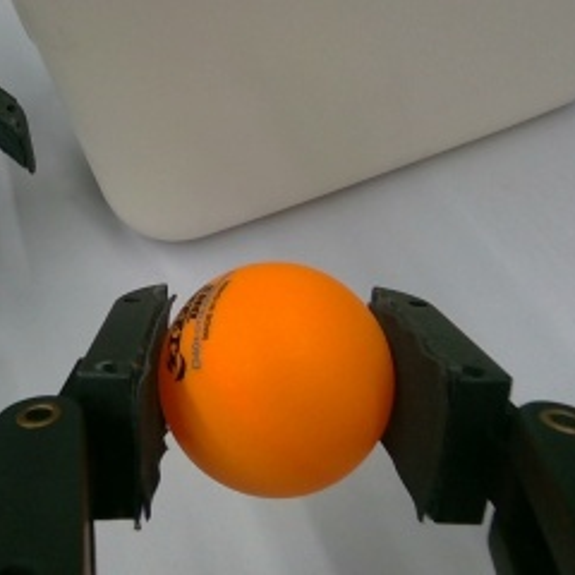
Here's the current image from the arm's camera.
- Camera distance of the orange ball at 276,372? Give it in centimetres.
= 6.4
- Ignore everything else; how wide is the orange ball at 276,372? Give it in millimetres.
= 32
